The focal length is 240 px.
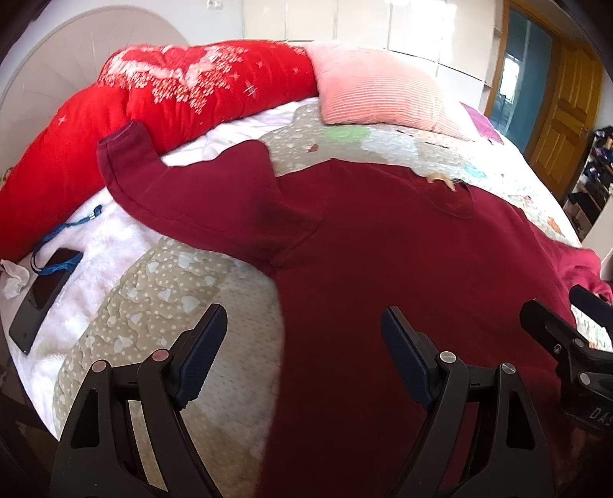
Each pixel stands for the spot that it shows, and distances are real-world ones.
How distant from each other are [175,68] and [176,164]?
0.192m

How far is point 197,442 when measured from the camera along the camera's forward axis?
9.8 centimetres

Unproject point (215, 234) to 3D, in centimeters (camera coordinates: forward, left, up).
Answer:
(19.9, 7.7, 1.5)

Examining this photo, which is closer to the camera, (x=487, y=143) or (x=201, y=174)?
(x=201, y=174)

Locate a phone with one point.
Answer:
(43,294)

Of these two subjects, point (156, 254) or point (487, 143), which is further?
point (487, 143)

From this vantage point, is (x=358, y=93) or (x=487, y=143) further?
(x=487, y=143)

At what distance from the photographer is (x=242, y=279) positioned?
0.613 ft

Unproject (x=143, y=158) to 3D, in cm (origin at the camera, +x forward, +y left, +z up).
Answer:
(28.1, 24.5, 14.3)

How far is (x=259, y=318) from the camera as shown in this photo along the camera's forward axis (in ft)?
0.537

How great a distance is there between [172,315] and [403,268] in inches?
7.33

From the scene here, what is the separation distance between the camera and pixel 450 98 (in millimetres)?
390

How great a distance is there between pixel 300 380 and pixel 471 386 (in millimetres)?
96

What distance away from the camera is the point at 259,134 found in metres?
0.379

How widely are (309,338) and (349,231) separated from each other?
0.104 metres

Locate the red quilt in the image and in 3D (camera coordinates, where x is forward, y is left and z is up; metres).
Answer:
[160, 100], at (0.260, 0.219, 0.233)

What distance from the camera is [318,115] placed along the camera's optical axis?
444 mm

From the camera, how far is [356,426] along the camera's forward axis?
104 millimetres

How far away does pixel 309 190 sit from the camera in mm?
250
